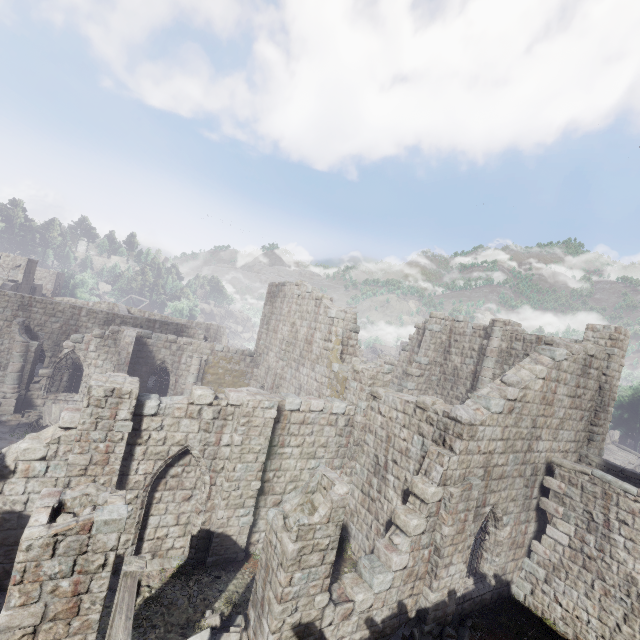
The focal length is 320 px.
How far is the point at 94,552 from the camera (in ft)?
16.9

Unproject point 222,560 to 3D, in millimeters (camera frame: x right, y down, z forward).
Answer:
(-3482, 8590, 11430)

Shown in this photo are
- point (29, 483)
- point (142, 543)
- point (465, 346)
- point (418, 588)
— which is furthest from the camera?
point (465, 346)

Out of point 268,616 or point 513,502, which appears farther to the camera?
point 513,502

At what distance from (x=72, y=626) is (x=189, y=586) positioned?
6.34 meters

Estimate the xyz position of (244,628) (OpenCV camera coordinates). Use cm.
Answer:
(-187, 764, 793)

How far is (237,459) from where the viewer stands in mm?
11391

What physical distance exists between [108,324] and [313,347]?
1681cm

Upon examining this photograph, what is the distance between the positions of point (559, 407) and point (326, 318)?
1167 centimetres

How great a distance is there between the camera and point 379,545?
9.53 metres

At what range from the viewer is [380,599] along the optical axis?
8.90 m

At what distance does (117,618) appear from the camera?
13.0 feet

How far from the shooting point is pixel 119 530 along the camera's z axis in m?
5.29

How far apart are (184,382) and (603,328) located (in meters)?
25.3

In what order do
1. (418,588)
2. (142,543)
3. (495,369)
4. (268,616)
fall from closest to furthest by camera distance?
(268,616) → (418,588) → (142,543) → (495,369)

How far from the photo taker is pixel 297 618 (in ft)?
23.6

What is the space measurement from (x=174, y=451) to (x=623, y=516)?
1513 centimetres

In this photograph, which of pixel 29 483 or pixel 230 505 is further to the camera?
pixel 230 505

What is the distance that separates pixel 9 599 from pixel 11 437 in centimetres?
1647

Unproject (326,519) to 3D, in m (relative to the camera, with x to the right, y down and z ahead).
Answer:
(0.15, 4.58, 7.35)

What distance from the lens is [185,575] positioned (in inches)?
420

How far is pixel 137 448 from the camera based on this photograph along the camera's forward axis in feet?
33.2

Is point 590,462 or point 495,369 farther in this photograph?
point 495,369
